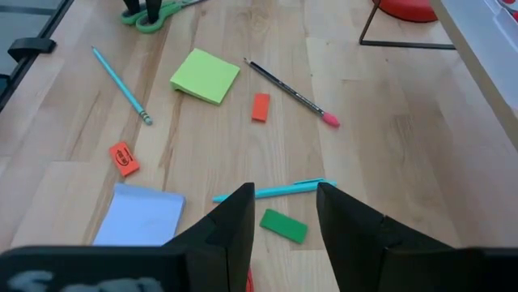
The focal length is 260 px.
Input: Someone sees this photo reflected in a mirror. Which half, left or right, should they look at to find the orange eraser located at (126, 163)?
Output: Right
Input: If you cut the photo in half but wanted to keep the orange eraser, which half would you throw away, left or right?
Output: Right
